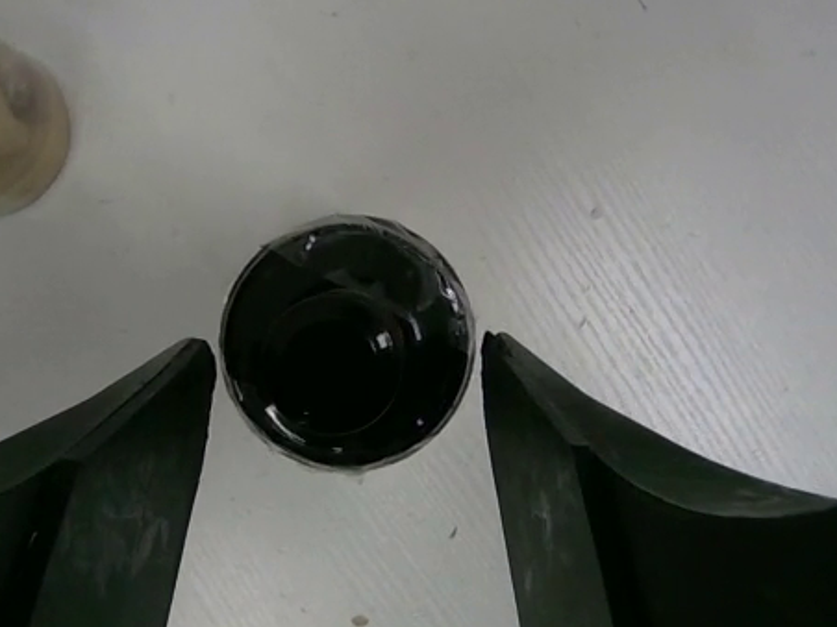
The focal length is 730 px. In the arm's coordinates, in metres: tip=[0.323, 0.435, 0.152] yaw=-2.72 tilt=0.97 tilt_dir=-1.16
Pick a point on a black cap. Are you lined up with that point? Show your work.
Black cap: pixel (345, 307)
Going straight down, the gripper lands at: (346, 351)
Offset right in the picture ≈ 0.000 m
Offset up in the picture ≈ 0.008 m
Picture right, in the arm's axes = (cos(yaw), sin(yaw)) = (cos(-2.72), sin(-2.72)) = (-0.912, -0.409)
Picture up, in the arm's axes = (-sin(yaw), cos(yaw)) = (0.409, -0.912)
Move = offset right × picture right + offset up × picture up = 0.000 × (-0.912, -0.409) + 0.008 × (0.409, -0.912) = (0.003, -0.007) m
New position = tip + move = (0.323, 0.435) + (0.003, -0.007) = (0.326, 0.428) m
Distance to move = √(0.003² + (-0.007)²) = 0.008 m
Lined up (within 0.02 m)? 0.008 < 0.02, so yes
